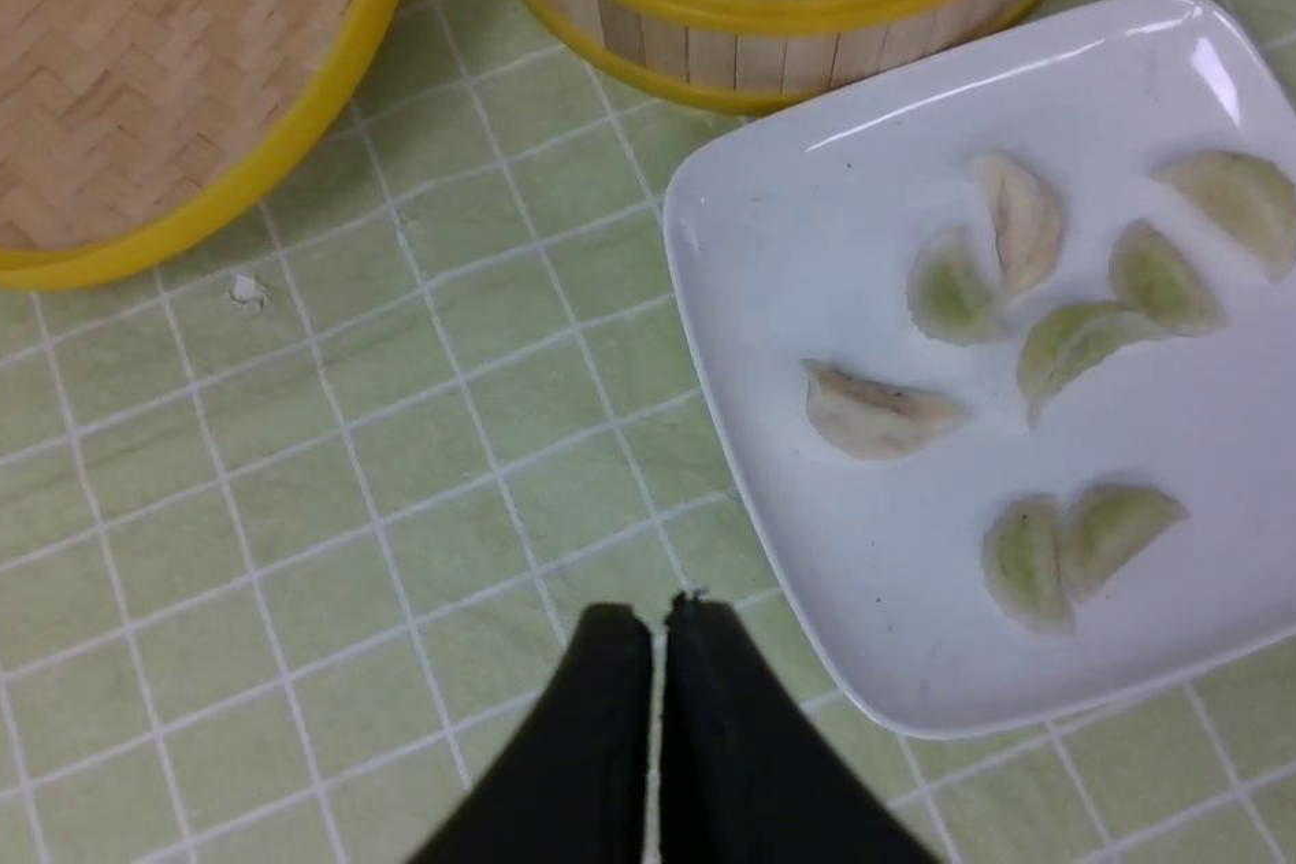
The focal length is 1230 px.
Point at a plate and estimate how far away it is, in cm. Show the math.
Pixel: (1289, 421)
Edges: (949, 52), (1188, 674)
Span in pixels = sqrt((1188 - 949)^2 + (674 - 52)^2) = 666 px
True span: about 23.8 cm
Depth = focal length * true span / span in pixels = 1230 * 23.8 / 666 = 44.0 cm
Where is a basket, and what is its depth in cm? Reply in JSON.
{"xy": [687, 3], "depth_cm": 42.9}
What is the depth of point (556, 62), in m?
0.502
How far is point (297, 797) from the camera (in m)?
0.428
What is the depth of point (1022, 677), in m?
0.414
